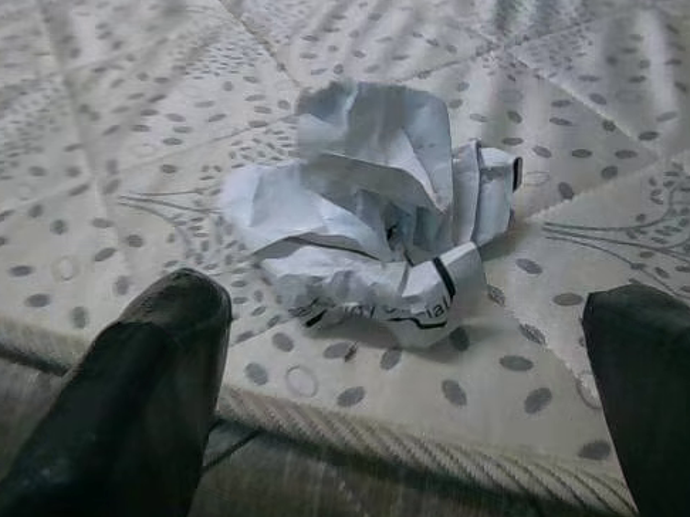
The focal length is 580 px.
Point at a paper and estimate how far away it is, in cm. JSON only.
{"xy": [369, 227], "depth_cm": 16.0}
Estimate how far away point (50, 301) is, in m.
0.19
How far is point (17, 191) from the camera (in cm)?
22.7
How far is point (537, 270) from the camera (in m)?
0.18
